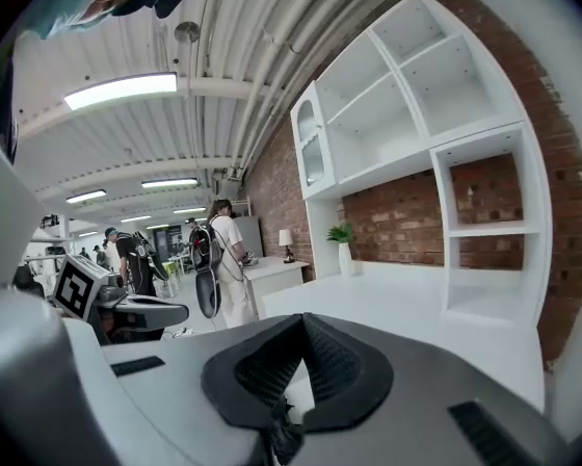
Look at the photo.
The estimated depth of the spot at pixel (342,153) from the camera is 729mm.
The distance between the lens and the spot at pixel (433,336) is 269mm.
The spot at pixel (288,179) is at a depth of 1837mm.
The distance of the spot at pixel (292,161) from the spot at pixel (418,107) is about 1476mm.
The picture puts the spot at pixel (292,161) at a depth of 1688mm.
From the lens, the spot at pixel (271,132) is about 2146mm away.
